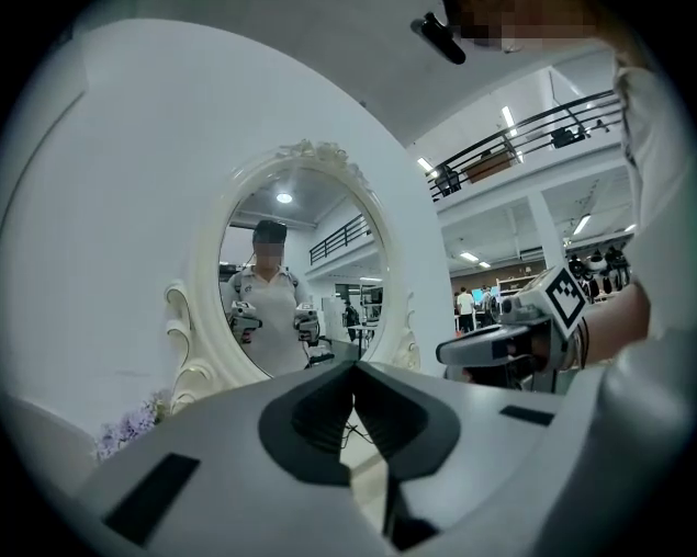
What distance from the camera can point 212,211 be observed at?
0.253 meters

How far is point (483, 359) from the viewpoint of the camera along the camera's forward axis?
126 millimetres

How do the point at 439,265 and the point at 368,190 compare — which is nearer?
the point at 368,190

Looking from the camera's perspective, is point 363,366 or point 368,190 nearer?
point 363,366

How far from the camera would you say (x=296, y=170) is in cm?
39.7

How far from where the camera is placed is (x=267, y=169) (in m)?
0.328

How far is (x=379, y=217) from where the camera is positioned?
51.9cm

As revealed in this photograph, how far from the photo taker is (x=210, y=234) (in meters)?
0.252

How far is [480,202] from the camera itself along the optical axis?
2118mm

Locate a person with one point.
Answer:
(268, 299)

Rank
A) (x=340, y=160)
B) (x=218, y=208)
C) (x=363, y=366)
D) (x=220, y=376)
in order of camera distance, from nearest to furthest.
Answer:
(x=363, y=366) → (x=220, y=376) → (x=218, y=208) → (x=340, y=160)

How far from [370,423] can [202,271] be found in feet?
1.056

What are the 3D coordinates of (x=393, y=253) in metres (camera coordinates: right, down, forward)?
(0.150, -0.083, 0.537)

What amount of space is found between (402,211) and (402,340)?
1.626 feet

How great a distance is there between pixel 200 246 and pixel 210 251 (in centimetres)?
2.1

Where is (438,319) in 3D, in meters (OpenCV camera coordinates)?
(0.397, 0.182, 0.666)

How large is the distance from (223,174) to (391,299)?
0.561m

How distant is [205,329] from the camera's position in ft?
0.711
